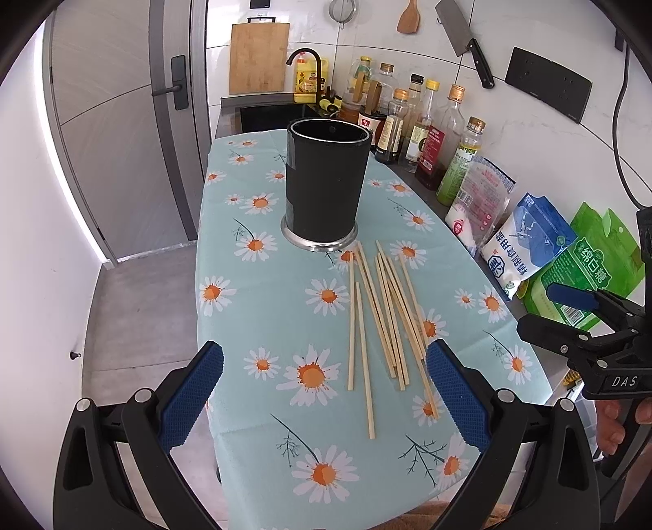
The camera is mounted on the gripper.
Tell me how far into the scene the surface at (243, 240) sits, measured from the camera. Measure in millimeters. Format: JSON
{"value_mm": 359}
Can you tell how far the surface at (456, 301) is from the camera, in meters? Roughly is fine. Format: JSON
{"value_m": 0.33}
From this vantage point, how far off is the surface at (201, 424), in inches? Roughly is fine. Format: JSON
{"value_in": 32}
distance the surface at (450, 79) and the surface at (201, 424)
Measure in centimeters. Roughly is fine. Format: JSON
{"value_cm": 142}
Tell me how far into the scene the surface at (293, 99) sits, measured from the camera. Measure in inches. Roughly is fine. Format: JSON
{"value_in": 38}
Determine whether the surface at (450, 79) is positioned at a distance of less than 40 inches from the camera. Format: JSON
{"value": true}
